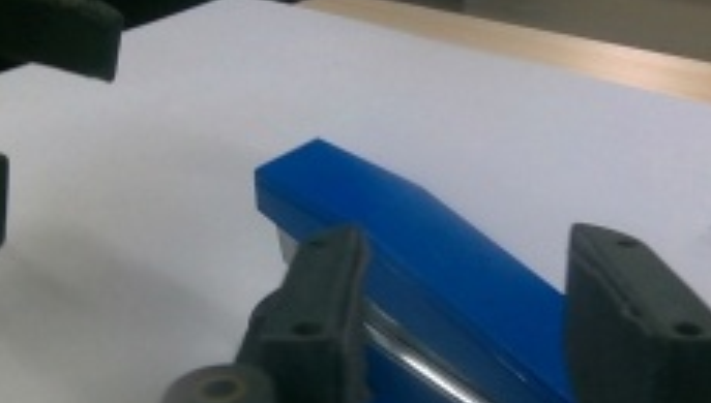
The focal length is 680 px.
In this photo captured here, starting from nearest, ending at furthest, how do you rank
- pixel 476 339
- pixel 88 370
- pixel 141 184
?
pixel 476 339
pixel 88 370
pixel 141 184

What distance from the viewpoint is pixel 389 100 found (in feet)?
1.122

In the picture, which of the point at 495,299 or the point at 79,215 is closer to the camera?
the point at 495,299

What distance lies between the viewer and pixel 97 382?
20.1 centimetres

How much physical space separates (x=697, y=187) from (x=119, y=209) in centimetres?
22.8

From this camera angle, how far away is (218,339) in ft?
0.685

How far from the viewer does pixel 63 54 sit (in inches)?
8.59

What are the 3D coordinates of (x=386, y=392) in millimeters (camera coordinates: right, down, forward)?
(8, 47, 162)

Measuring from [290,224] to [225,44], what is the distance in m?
0.301

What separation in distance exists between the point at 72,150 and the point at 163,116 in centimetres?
4.7

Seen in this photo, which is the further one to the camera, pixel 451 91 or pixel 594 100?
pixel 451 91

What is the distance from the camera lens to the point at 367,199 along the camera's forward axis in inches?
6.31

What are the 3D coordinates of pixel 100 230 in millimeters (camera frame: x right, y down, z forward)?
(-99, 12, 272)

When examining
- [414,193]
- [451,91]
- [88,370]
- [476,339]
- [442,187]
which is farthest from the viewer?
[451,91]

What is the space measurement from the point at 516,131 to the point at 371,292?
16.6 cm

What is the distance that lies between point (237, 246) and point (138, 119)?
144 mm

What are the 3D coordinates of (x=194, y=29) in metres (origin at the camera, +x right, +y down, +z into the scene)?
(-0.110, -0.118, 0.482)

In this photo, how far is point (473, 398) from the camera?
14.6cm

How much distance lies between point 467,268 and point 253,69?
28.6 centimetres

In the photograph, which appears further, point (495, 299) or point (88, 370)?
point (88, 370)

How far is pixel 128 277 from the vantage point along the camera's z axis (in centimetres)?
24.3

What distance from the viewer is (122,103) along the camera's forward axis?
1.252 feet

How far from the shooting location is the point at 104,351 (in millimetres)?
212
